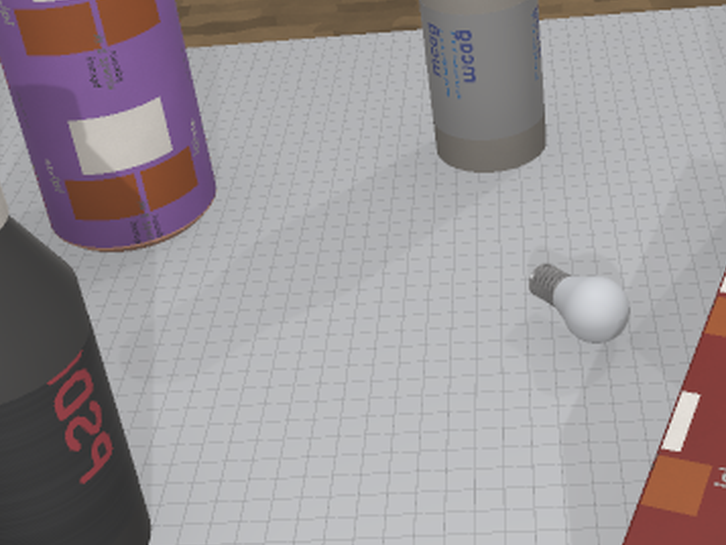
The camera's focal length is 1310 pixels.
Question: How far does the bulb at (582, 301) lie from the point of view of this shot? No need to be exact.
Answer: Close to 0.41 metres.

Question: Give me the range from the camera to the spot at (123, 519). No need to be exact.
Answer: Looks like 0.36 metres.

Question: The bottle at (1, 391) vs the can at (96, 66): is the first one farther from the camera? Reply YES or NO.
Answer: NO.

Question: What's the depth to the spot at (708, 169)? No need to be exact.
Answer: About 0.50 metres.

